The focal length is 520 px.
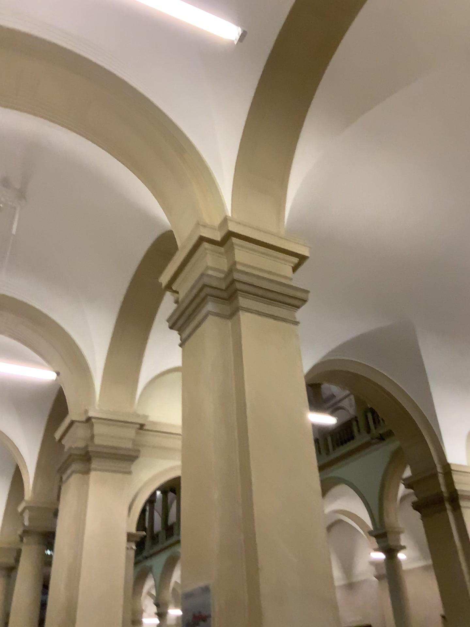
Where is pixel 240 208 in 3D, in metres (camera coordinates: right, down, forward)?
(0.04, -0.93, 4.69)

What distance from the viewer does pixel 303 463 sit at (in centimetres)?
346

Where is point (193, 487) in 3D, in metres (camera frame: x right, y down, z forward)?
(-0.28, 1.15, 3.43)

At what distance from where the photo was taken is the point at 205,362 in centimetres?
384

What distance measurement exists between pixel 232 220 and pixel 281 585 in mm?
2901

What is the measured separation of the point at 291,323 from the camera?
416 cm

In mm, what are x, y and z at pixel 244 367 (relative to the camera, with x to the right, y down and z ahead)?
(63, 396, 3736)

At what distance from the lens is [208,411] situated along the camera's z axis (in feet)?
11.8

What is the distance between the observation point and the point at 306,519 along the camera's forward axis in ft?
10.7

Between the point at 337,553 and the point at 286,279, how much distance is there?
6.94 ft

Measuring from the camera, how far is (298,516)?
129 inches

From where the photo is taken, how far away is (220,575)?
3.05 meters

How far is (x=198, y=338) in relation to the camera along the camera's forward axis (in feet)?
13.3

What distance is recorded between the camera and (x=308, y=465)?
11.4ft
